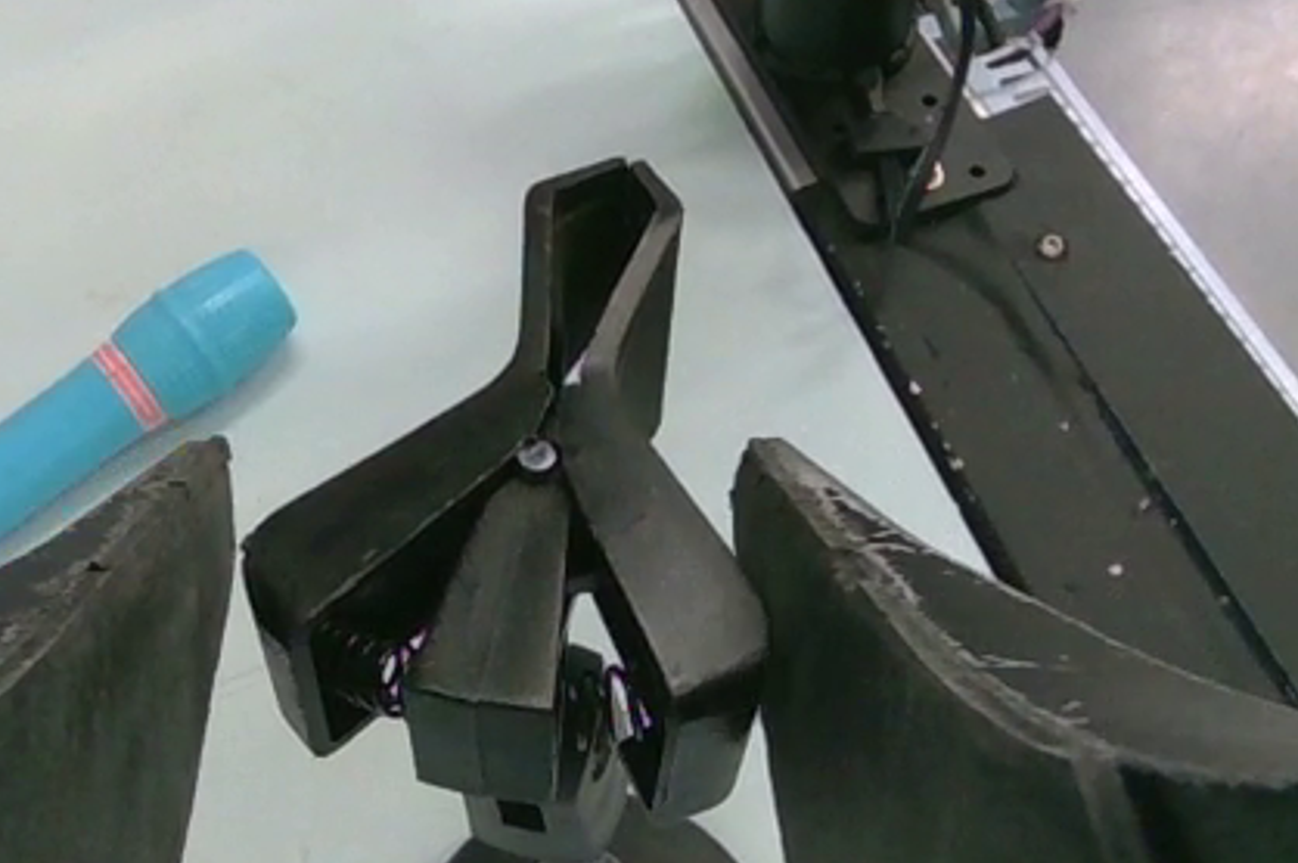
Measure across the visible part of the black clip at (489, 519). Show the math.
True size ~ 4.4 cm
Edges: (245, 569), (677, 482)
Apparent size = sqrt((677 - 245)**2 + (569 - 482)**2) = 441 px
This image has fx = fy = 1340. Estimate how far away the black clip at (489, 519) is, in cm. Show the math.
Distance = focal length * true size / apparent size = 1340 * 4.4 / 441 = 13.4 cm
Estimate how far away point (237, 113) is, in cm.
59.2
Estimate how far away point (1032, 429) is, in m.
0.470
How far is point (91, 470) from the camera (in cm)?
48.2
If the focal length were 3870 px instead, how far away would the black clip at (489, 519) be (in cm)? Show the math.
Distance = focal length * true size / apparent size = 3870 * 4.4 / 441 = 38.6 cm
